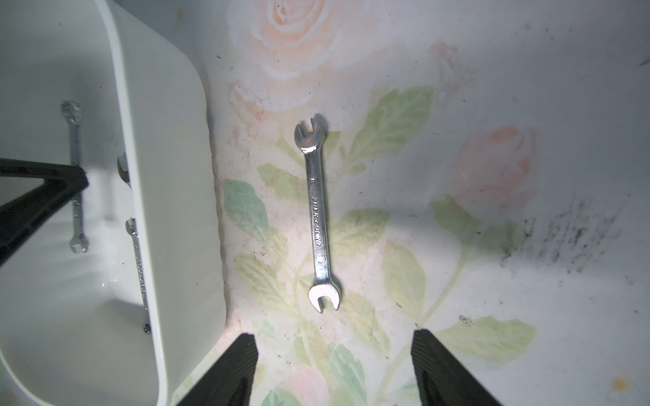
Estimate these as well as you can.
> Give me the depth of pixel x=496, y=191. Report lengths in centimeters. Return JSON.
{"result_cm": 12.8}
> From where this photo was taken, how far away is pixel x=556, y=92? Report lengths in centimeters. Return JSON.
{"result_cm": 11.6}
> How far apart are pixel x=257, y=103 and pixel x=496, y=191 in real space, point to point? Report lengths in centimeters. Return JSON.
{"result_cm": 15.8}
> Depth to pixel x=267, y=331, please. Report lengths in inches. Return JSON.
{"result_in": 7.1}
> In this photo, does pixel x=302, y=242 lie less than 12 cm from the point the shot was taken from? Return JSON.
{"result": false}
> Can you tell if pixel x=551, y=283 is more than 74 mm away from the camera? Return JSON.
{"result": true}
